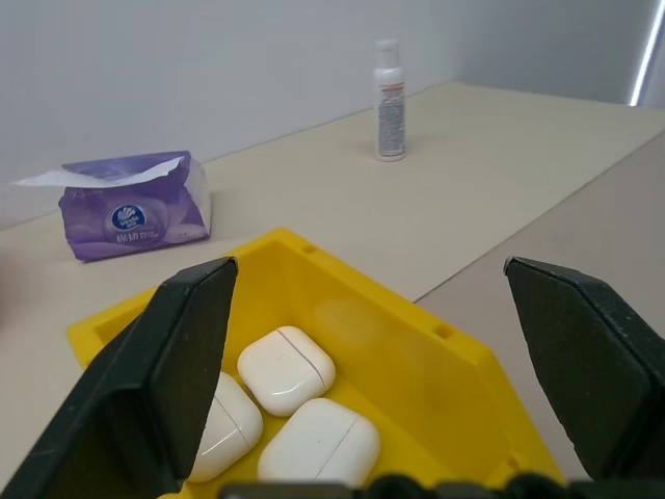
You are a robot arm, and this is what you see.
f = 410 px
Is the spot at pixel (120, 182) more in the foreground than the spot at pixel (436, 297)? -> No
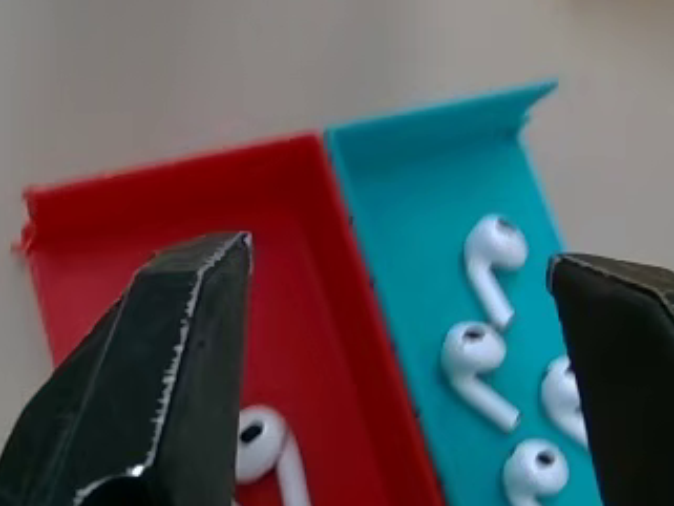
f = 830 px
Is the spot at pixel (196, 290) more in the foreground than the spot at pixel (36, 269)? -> Yes
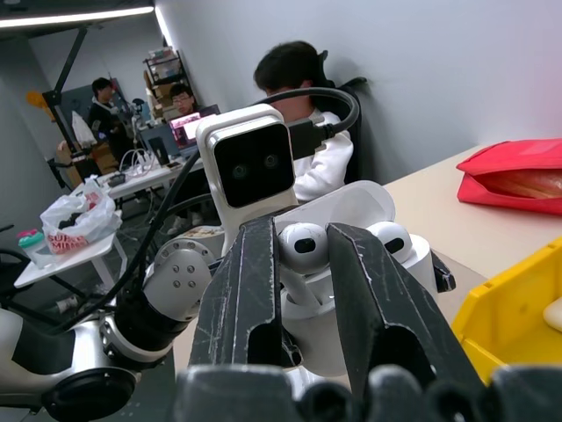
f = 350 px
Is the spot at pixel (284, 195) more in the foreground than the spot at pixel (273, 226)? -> No
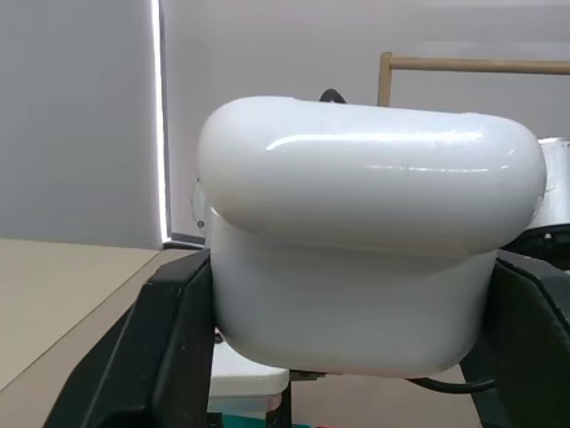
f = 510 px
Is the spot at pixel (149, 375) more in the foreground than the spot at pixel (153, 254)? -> Yes
